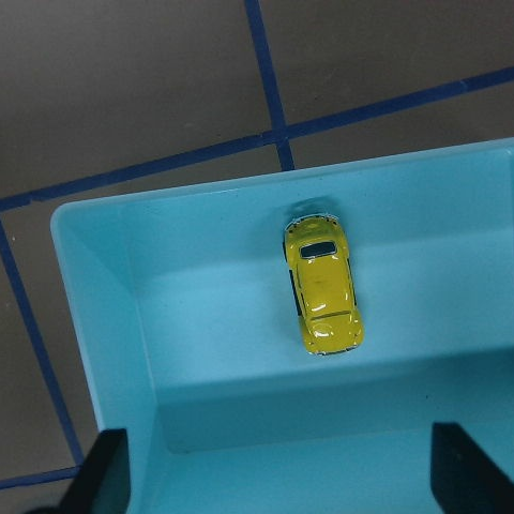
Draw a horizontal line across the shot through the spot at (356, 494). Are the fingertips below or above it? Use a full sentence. The fingertips appear above the spot at (356, 494) in the shot.
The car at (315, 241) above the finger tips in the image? Yes.
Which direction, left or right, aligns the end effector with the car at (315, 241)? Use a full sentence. The side of the gripper that the car is on is the right.
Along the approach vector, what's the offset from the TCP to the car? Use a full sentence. Only counting the approach direction, the car is forward of the fingertip plane by 20.2 centimeters.
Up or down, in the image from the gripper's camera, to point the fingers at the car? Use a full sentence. In the camera picture, the jaws need to travel toward the car by going up.
